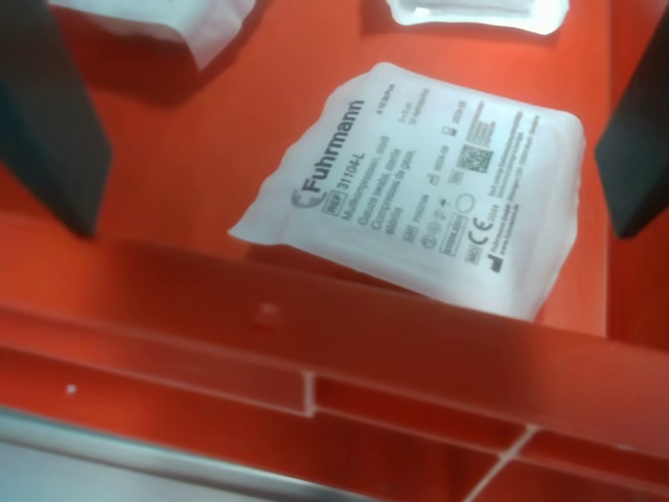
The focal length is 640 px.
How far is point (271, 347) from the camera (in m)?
0.093
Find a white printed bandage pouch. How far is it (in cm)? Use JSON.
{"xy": [435, 187], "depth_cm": 17.0}
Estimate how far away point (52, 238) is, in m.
0.102
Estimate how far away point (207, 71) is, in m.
0.231
